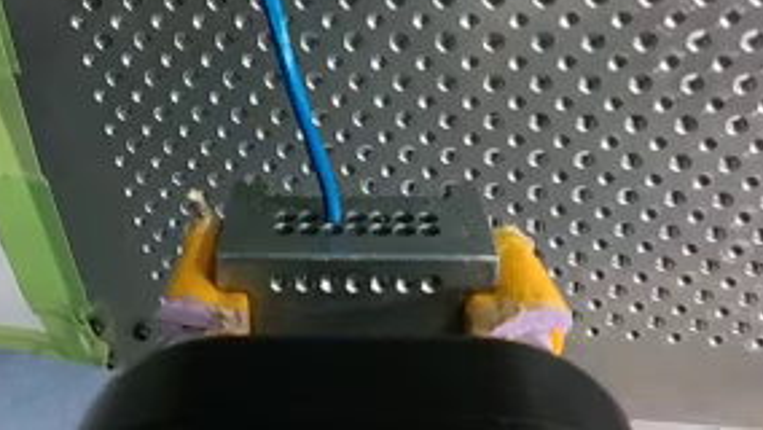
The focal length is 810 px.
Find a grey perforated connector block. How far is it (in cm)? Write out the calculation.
Pixel: (374, 275)
Edge pixels: (218, 258), (495, 262)
Span in pixels = sqrt((495 - 218)^2 + (262 - 258)^2) = 277 px
Actual span ≈ 3.9 cm
Depth = focal length * actual span / span in pixels = 810 * 3.9 / 277 = 11.4 cm
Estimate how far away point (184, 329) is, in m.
0.11
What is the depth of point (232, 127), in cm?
39.1
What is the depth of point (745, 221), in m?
0.37
